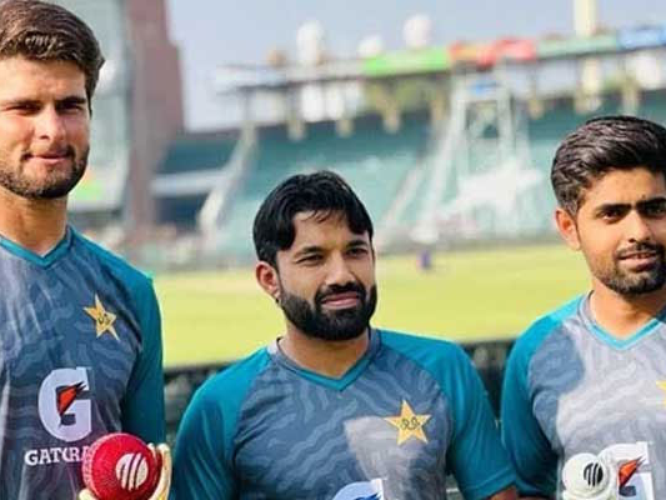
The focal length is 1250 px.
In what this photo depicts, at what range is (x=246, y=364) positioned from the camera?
2.71 m

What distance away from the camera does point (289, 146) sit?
4992cm

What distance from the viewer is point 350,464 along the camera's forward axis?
2.58m

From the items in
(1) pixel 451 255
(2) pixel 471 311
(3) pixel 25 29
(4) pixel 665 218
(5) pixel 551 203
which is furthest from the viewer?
(5) pixel 551 203

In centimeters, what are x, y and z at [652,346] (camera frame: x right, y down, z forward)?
(69, 21, 269)

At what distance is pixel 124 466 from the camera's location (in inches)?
80.3

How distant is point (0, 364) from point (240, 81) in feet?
167

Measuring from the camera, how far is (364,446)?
2589 mm

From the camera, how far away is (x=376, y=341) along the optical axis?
8.93 ft

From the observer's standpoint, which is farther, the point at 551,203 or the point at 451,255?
the point at 551,203

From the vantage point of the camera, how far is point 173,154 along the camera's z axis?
184 ft

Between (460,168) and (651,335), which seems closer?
(651,335)

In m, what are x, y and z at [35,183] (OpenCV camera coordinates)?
(-0.54, -0.12, 2.24)

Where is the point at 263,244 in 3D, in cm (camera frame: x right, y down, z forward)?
(-15, -1, 272)

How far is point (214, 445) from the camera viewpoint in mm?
2614

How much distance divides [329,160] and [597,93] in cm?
1040

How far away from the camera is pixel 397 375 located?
2.66 metres

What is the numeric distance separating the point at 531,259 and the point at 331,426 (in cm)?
2895

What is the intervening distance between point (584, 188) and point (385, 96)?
50694 millimetres

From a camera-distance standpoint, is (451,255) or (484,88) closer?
(451,255)

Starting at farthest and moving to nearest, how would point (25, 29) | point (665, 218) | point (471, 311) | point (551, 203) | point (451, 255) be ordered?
1. point (551, 203)
2. point (451, 255)
3. point (471, 311)
4. point (665, 218)
5. point (25, 29)

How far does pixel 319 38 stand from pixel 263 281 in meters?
53.7

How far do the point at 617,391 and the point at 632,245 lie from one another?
322 millimetres
